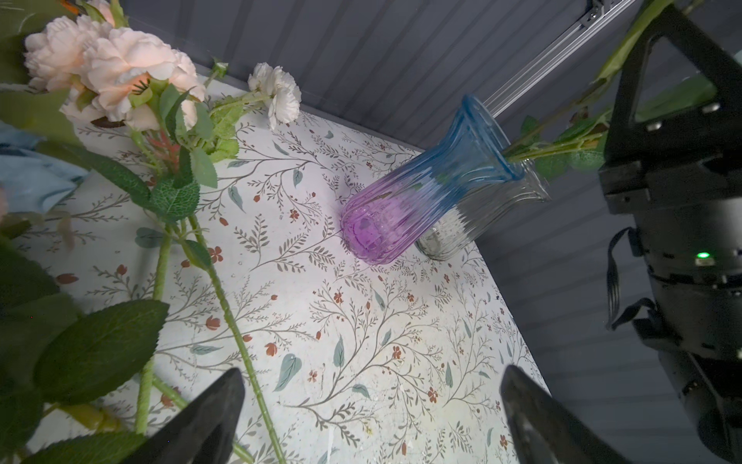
Operator: Hand placement for shoving the orange flower at 212,323 away from the gripper: left or right side of it, from the camera's view?
Robot: Right.
Operator: To stop the orange flower at 212,323 from being pushed sideways into the purple-blue vase at 418,186, which side of the orange flower at 212,323 should a stopper go on, left or right, as the camera sees it?
Robot: Right.
Operator: Which way could the purple-blue vase at 418,186 slide in the image and risk hitting the white flower at 125,58, left or right?
Robot: Left.
